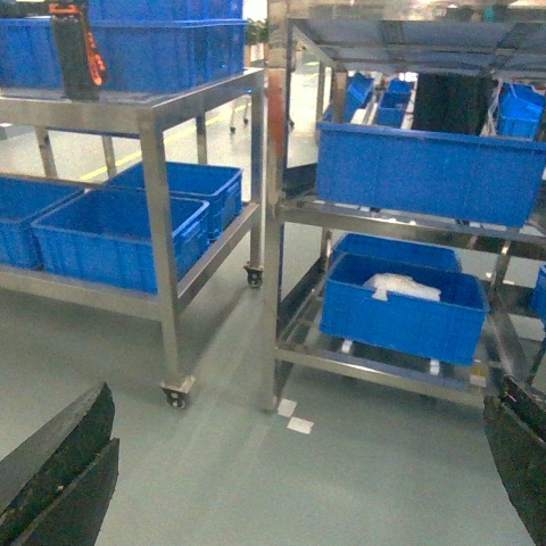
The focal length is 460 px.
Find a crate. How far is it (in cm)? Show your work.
Location: (440, 330)
Edge pixels: (325, 291), (483, 323)
Apparent span = √((483 - 325)² + (323 - 291)²) = 161 px
True span ≈ 40.4 cm
Distance = focal length · true span / apparent span = 460 · 40.4 / 161 = 115.4 cm
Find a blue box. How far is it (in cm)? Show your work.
Location: (461, 176)
Edge pixels: (318, 163), (539, 185)
Apparent span = √((539 - 318)² + (185 - 163)²) = 222 px
True span ≈ 45.2 cm
Distance = focal length · true span / apparent span = 460 · 45.2 / 222 = 93.7 cm
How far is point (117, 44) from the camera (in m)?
1.201
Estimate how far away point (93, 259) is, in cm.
127.9
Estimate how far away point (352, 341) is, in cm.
131.9
